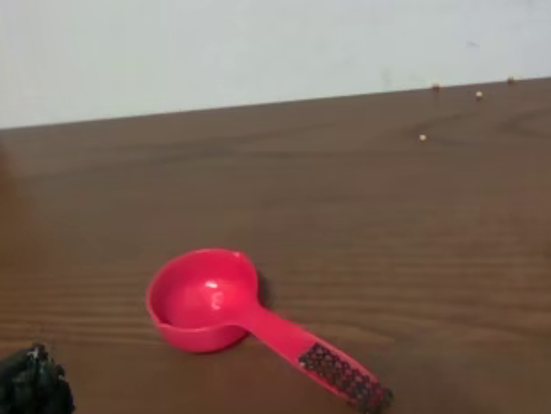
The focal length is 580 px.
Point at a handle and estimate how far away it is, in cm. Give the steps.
Pixel: (327, 365)
Endpoints: (249, 311), (386, 406)
Apparent size = √((386 − 249)² + (406 − 311)²) = 167 px
Actual size ≈ 8.9 cm
Depth = focal length × actual size / apparent size = 580 × 8.9 / 167 = 30.9 cm
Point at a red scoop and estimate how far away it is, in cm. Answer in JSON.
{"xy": [201, 299], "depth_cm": 35.4}
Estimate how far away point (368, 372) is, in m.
0.292
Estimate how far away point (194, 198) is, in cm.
48.4
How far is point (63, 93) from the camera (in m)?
0.659
